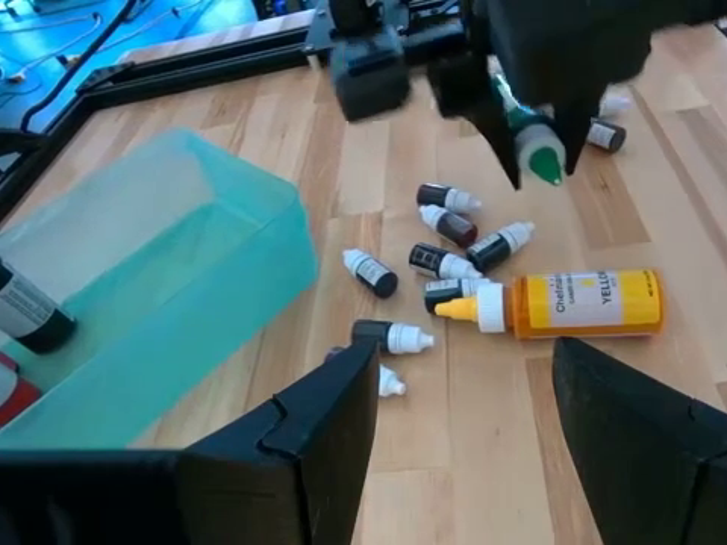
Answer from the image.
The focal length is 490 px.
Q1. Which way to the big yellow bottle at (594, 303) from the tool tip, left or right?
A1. right

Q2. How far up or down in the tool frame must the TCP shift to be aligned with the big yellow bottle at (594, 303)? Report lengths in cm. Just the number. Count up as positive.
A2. -4.3

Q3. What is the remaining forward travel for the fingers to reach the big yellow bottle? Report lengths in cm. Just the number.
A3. 13.4

